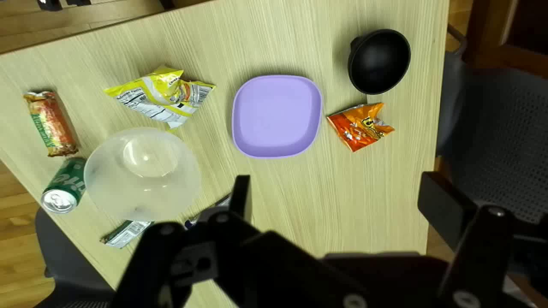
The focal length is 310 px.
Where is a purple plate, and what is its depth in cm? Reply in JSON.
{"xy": [278, 116], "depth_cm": 66.3}
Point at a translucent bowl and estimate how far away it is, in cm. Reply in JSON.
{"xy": [143, 175], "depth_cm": 66.9}
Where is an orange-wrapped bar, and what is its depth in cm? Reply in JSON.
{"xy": [52, 124], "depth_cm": 54.6}
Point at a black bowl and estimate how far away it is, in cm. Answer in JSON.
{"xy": [380, 62], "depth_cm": 62.9}
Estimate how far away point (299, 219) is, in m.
0.838
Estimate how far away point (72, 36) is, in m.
0.508
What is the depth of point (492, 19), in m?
1.353
